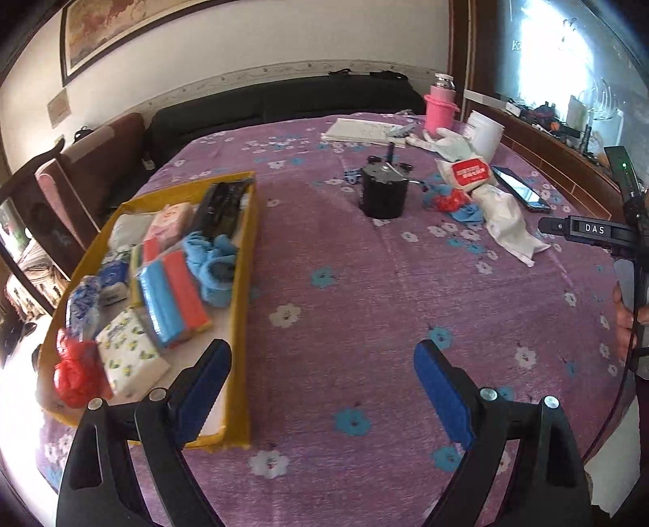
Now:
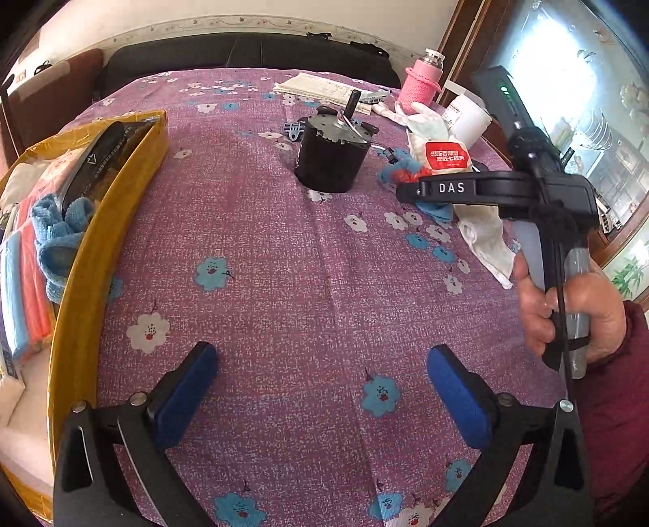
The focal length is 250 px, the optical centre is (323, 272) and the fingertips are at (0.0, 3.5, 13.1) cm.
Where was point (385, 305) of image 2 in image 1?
[436, 285]
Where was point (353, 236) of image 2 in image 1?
[409, 246]
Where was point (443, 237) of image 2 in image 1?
[474, 237]
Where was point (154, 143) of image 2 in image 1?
[256, 197]
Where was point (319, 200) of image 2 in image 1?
[381, 225]
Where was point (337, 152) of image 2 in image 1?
[388, 190]
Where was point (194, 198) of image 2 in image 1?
[294, 232]
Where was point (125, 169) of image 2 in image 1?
[248, 216]
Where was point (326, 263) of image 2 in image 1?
[394, 264]
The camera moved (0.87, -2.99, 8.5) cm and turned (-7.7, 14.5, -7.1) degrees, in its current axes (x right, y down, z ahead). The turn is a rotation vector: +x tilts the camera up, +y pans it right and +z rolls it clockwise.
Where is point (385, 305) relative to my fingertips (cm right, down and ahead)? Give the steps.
Same point in image 1: (436, 285)
Lens distortion: small
Without the rotation = (436, 285) rotated by (7.7, -14.5, 7.1) degrees = (366, 261)
Shift in y = 261 − 305 = -44 px
Pixels from centre = 261 − 272 = -11 px
Depth = (focal length × move down − pixels from centre × move ahead) ÷ shift = (250 × (-2.99) − (-11) × 8.5) ÷ (-44) = (-747.5 − (-93.5)) ÷ (-44) = -654 ÷ (-44) = 14.9 cm
Right of the camera = (x − centre x) × depth ÷ focal length = (385 − 323) × 14.9 ÷ 250 = 3.7 cm
Down from the camera = (y − centre y) × depth ÷ focal length = (305 − 272) × 14.9 ÷ 250 = 2.0 cm
From the fingertips = (right, down, depth) − fingertips = (3.7, 2.0, 14.9) − (0.0, 3.5, 13.1) = (3.7, -1.5, 1.8) cm
Is that point where the fingertips would close? no
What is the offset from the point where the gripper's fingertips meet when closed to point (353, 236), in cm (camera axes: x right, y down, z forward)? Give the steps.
Same point in image 1: (409, 246)
Lens distortion: small
Without the rotation = (409, 246) rotated by (7.7, -14.5, 7.1) degrees = (348, 220)
Shift in y = 220 − 236 = -16 px
Pixels from centre = 220 − 272 = -52 px
Depth = (focal length × move down − pixels from centre × move ahead) ÷ shift = (250 × (-2.99) − (-52) × 8.5) ÷ (-16) = (-747.5 − (-442)) ÷ (-16) = -305.5 ÷ (-16) = 19.1 cm
Right of the camera = (x − centre x) × depth ÷ focal length = (353 − 323) × 19.1 ÷ 250 = 2.3 cm
Down from the camera = (y − centre y) × depth ÷ focal length = (236 − 272) × 19.1 ÷ 250 = -2.8 cm
From the fingertips = (right, down, depth) − fingertips = (2.3, -2.8, 19.1) − (0.0, 3.5, 13.1) = (2.3, -6.3, 6.0) cm
Is that point where the fingertips would close? no
